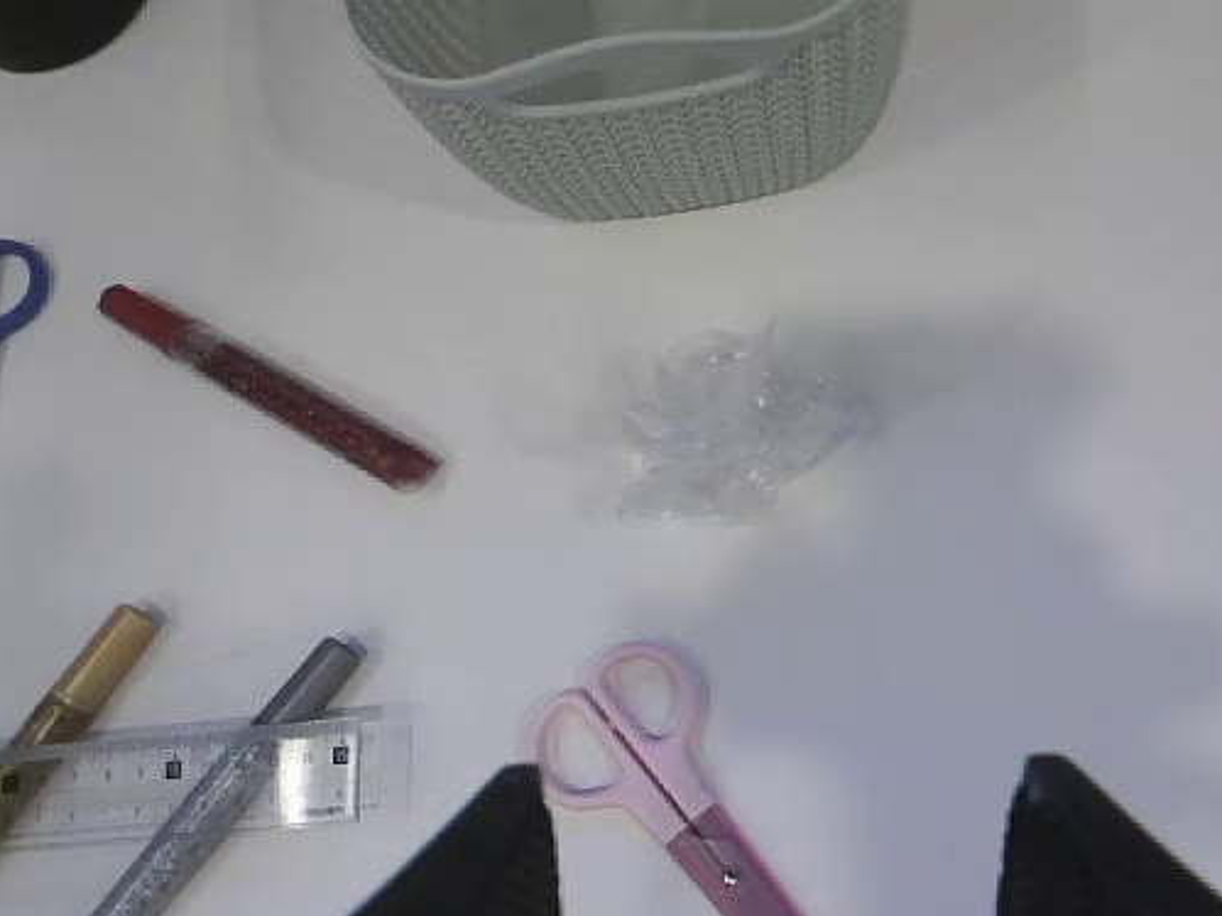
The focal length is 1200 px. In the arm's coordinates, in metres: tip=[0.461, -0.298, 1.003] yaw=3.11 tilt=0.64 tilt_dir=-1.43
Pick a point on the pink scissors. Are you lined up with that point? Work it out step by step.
Pink scissors: at (704, 848)
Where the gripper would land, going straight down: (858, 790)
Error right in the image ~ -0.044 m
Error up in the image ~ -0.015 m
Image right, in the arm's axes = (cos(yaw), sin(yaw)) = (cos(3.11), sin(3.11)) = (-1.000, 0.032)
Image up, in the arm's axes = (-sin(yaw), cos(yaw)) = (-0.032, -1.000)
Move = error right * image right + error up * image up = -0.044 * (-1.000, 0.032) + (-0.015) * (-0.032, -1.000) = (0.044, 0.014) m
Goal = tip + move = (0.461, -0.298) + (0.044, 0.014) = (0.505, -0.284) m
Distance to move = sqrt(0.044**2 + 0.014**2) = 0.046 m
Lined up (within 0.02 m)? 0.046 >= 0.02, so no
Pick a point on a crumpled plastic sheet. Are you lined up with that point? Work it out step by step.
Crumpled plastic sheet: at (718, 429)
Where the gripper would land, going straight down: (858, 790)
Error right in the image ~ -0.041 m
Error up in the image ~ 0.109 m
Image right, in the arm's axes = (cos(yaw), sin(yaw)) = (cos(3.11), sin(3.11)) = (-1.000, 0.032)
Image up, in the arm's axes = (-sin(yaw), cos(yaw)) = (-0.032, -1.000)
Move = error right * image right + error up * image up = -0.041 * (-1.000, 0.032) + 0.109 * (-0.032, -1.000) = (0.038, -0.110) m
Goal = tip + move = (0.461, -0.298) + (0.038, -0.110) = (0.499, -0.408) m
Distance to move = sqrt(0.038**2 + (-0.110)**2) = 0.116 m
Lined up (within 0.02 m)? 0.116 >= 0.02, so no
